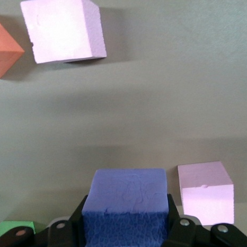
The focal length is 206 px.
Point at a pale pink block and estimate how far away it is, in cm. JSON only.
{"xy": [206, 192], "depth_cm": 24.7}
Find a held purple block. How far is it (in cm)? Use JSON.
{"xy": [128, 199], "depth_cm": 13.5}
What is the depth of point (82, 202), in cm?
14.2
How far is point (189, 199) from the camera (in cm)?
25.1
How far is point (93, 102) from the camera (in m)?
0.288
